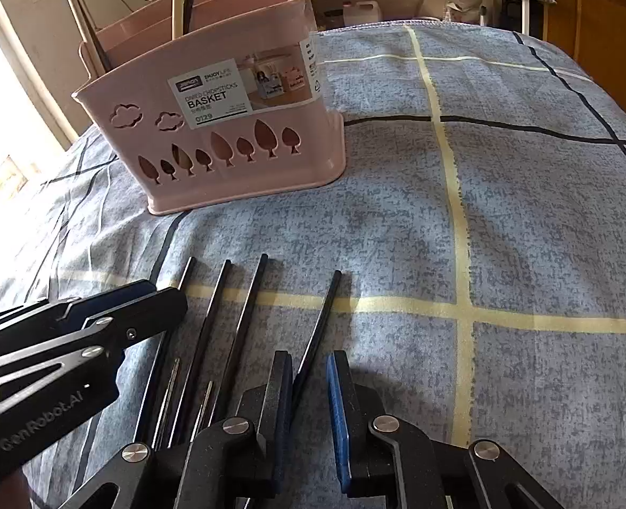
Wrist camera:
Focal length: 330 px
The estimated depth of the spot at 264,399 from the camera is 8.9 cm.
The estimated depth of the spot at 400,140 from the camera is 20.3 cm.
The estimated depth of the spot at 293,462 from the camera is 10.4 cm.
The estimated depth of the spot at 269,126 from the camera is 17.1 cm.
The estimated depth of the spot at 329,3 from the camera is 112.2 cm.
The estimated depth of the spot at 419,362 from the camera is 11.6 cm.
